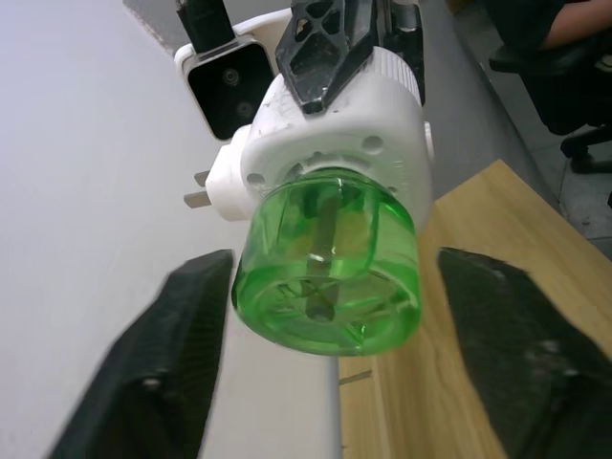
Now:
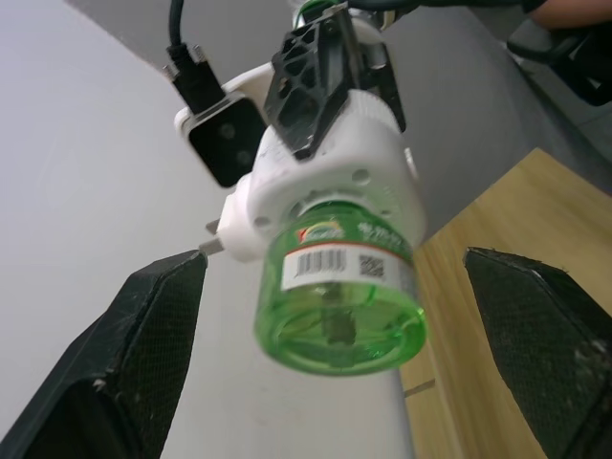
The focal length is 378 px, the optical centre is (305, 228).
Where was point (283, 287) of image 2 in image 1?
moved
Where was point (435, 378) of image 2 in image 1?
[372, 369]
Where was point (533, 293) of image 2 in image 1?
on the gripper
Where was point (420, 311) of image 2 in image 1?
moved
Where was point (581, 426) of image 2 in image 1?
on the gripper
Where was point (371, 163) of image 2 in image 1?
moved
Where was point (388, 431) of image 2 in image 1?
[320, 417]
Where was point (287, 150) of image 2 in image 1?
moved
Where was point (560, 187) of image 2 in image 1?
[518, 201]
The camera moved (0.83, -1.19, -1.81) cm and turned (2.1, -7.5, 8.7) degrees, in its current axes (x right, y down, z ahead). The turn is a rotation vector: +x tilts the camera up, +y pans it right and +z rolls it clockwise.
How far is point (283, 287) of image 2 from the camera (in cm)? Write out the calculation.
Match in image 1: it moved, so can't triangulate
Estimated depth ≈ 8.7 cm
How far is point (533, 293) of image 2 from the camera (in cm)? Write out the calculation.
Match in image 1: it moves with the camera, so can't triangulate
Estimated depth ≈ 7.4 cm
